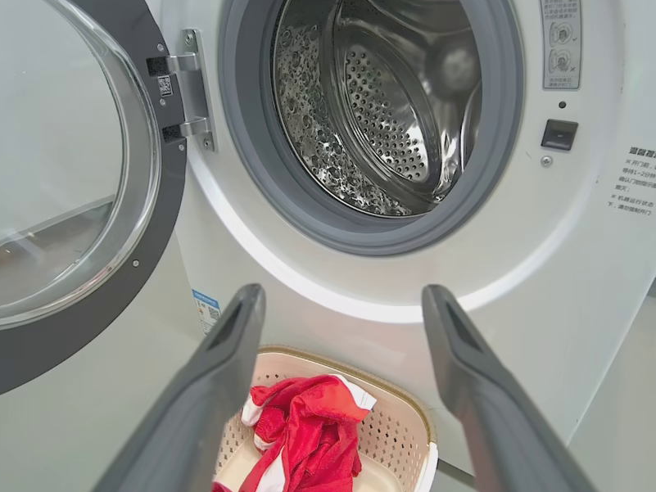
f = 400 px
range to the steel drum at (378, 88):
79.9cm
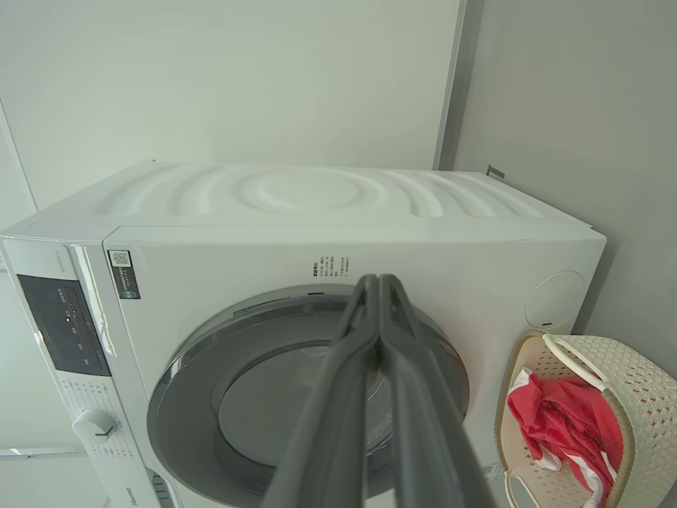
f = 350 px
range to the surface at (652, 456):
31.1cm
